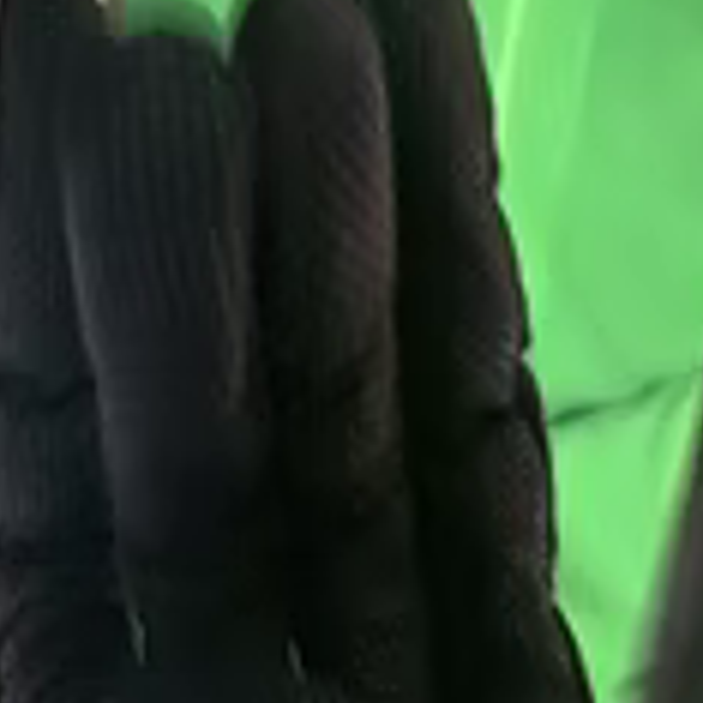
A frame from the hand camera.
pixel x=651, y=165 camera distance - 1.3 m
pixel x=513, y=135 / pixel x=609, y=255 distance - 0.2 m
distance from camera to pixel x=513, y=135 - 1.3 m
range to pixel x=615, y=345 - 1.3 m
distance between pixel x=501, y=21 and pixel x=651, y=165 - 0.3 m
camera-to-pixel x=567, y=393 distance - 1.3 m
